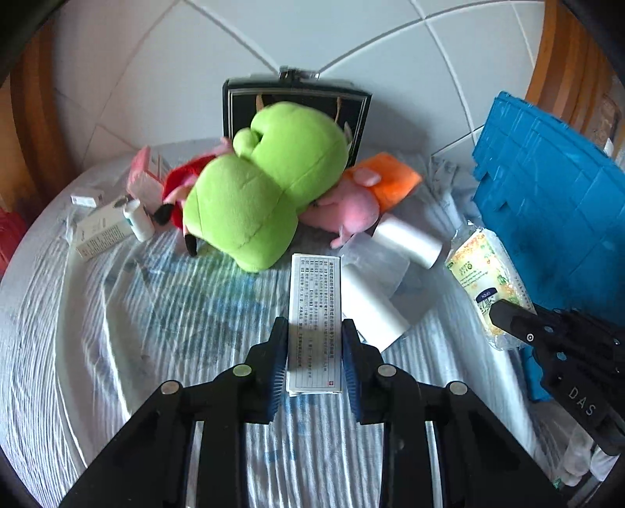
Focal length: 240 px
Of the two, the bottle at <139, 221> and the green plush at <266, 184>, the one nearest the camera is the green plush.
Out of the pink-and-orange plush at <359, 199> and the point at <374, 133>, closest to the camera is the pink-and-orange plush at <359, 199>.
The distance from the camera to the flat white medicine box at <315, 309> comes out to 118 mm.
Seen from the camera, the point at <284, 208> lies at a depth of 236 mm.
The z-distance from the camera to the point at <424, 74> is 438 mm.
